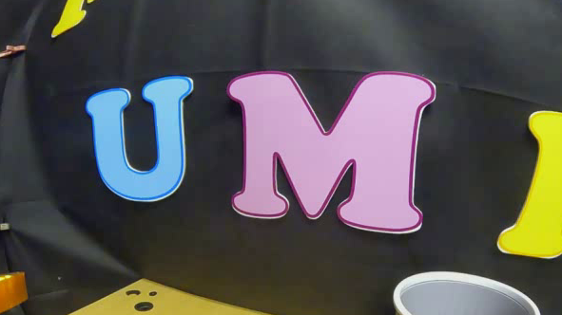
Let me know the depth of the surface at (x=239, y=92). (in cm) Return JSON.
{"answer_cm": 51.4}

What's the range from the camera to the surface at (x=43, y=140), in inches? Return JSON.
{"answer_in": 26.0}

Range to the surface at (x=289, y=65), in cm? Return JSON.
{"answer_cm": 47.7}

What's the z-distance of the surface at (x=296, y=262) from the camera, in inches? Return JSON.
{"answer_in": 21.1}

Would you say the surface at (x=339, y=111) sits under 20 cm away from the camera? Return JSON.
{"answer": false}

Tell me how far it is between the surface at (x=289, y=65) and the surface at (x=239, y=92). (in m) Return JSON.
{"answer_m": 0.101}

